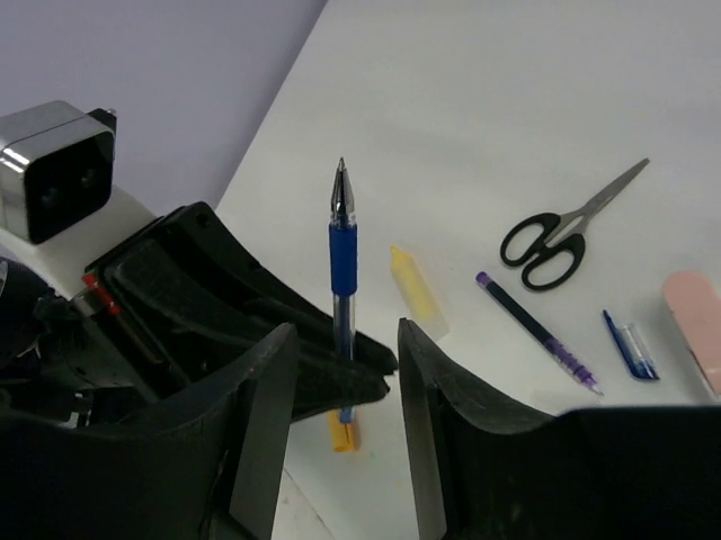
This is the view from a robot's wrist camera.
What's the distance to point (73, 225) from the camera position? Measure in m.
0.180 m, roughly.
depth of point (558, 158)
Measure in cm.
Its depth is about 34.1 cm.
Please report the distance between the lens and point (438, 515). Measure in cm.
Roughly 6.9 cm.
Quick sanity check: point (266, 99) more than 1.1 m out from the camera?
no
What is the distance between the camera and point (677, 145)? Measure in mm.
That's 289 mm.
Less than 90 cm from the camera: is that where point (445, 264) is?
yes
